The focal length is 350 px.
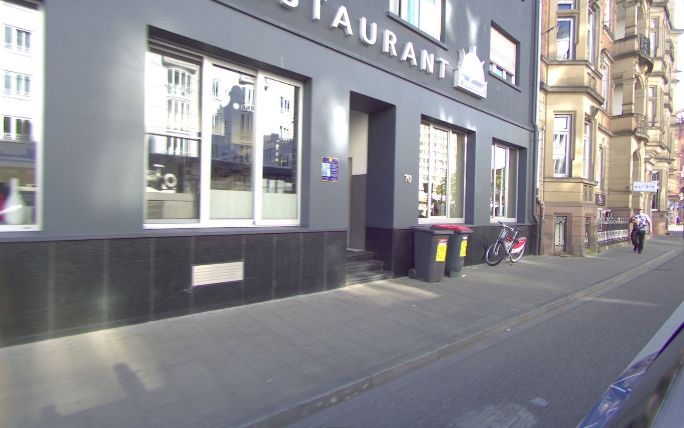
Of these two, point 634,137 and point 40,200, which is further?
point 634,137

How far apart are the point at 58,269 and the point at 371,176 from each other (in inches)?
218

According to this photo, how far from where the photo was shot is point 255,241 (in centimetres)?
502

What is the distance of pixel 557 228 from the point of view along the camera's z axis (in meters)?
12.2

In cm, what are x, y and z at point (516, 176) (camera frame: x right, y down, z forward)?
(590, -106, 1164)

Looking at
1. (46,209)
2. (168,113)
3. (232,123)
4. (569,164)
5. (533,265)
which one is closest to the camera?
(46,209)

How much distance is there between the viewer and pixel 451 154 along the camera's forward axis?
28.9 feet

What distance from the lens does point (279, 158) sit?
263 inches

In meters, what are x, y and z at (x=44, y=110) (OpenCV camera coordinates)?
(-2.90, -0.95, 3.50)

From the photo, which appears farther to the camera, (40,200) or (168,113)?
(168,113)

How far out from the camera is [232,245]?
15.8 feet

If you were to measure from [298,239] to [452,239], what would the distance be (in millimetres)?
3503

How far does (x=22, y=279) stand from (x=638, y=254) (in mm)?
16291

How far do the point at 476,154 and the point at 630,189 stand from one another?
14.6 m

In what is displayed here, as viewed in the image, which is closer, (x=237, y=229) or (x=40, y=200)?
(x=40, y=200)

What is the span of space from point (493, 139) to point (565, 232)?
5.23 meters

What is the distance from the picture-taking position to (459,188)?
377 inches

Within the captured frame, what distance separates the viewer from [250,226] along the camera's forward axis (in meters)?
5.18

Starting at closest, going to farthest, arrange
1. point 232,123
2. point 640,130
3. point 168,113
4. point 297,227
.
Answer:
point 297,227 → point 168,113 → point 232,123 → point 640,130

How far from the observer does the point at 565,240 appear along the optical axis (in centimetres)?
1228

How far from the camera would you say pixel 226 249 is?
15.5 ft

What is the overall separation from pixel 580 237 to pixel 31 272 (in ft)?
46.3

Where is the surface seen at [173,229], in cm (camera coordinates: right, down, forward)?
(-207, 24, 447)
